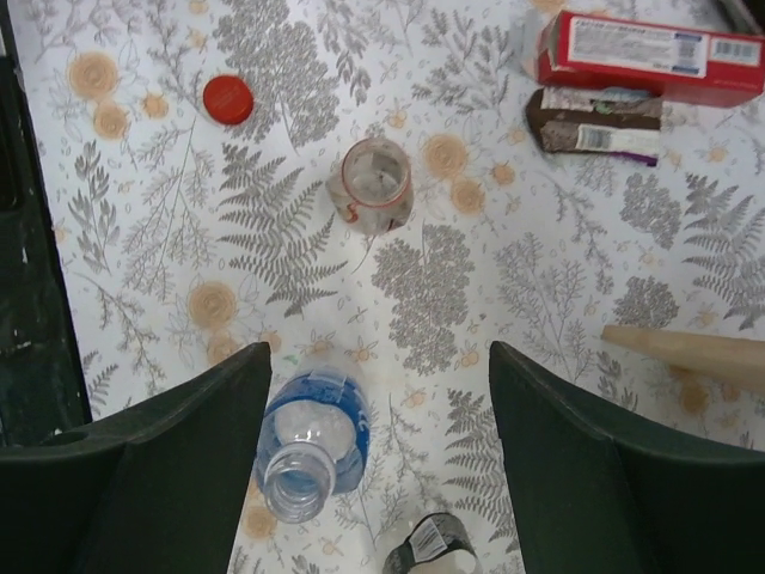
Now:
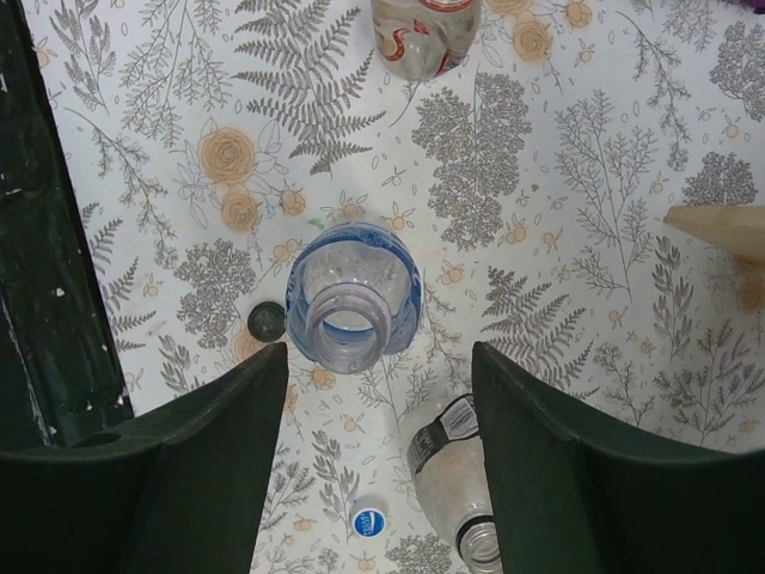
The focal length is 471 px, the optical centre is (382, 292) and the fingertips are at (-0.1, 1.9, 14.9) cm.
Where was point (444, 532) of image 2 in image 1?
out of view
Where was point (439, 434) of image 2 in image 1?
[407, 556]
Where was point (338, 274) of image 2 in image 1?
[293, 431]
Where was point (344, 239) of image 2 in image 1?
[299, 399]
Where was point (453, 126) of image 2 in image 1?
[406, 269]
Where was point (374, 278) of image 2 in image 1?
[322, 433]
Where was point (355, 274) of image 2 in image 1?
[306, 431]
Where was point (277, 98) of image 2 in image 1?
[255, 255]
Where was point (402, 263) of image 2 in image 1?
[347, 416]
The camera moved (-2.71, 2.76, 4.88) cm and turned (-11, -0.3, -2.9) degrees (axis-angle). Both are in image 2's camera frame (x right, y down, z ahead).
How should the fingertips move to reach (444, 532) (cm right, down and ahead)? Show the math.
In image 1: out of view, so can't triangulate
Depth ≈ 27.3 cm
Right of the camera ≈ 3.6 cm
Down from the camera ≈ 14.1 cm
Offset = (right, down, depth) - fingertips = (3.6, 14.1, 27.3) - (-0.1, 1.9, 14.9) = (3.7, 12.2, 12.4) cm
Between the fingers? no
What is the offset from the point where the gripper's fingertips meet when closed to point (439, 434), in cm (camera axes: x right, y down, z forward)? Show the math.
In image 1: (407, 556)
Lens distortion: small
Without the rotation = (407, 556) rotated by (11, 0.3, 2.9) degrees = (397, 448)
Disparity in x = 397 - 439 = -42 px
Pixels from centre = 397 - 382 = 15 px
Depth = (focal length × move right - pixels from centre × move ahead) / disparity = (471 × (-2.71) - 15 × 4.88) / (-42) = (-1276.41 - 73.2) / (-42) = -1349.61 / (-42) = 32.1 cm
Right of the camera = (x - centre x) × depth / focal length = (439 - 382) × 32.1 / 471 = 3.9 cm
Down from the camera = (y - centre y) × depth / focal length = (434 - 292) × 32.1 / 471 = 9.7 cm
Offset = (right, down, depth) - fingertips = (3.9, 9.7, 32.1) - (-0.1, 1.9, 14.9) = (4.0, 7.8, 17.2) cm
Between the fingers? no
